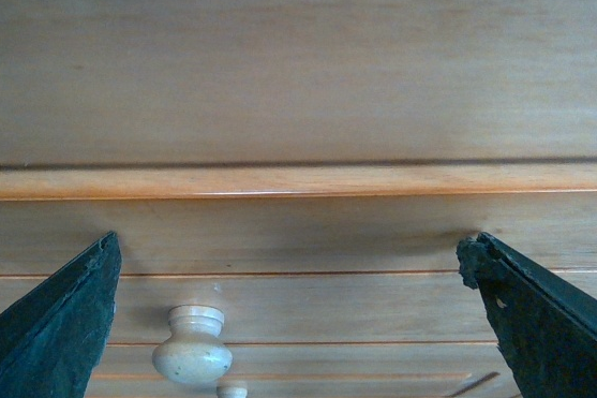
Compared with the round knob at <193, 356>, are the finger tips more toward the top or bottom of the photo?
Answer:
top
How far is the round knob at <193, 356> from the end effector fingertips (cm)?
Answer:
4.8 centimeters
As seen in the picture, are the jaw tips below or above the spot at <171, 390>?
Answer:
above
